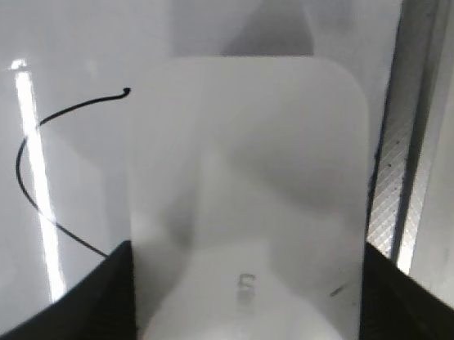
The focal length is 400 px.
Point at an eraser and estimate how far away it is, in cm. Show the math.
Location: (247, 163)
Endpoints: (131, 224), (362, 224)
Apparent size = 362 - 131 = 231 px
True size ~ 5.9 cm
Depth = focal length * true size / apparent size = 400 * 5.9 / 231 = 10.2 cm
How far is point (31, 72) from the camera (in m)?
0.141
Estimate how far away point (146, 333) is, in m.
0.108
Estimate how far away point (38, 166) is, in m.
0.154
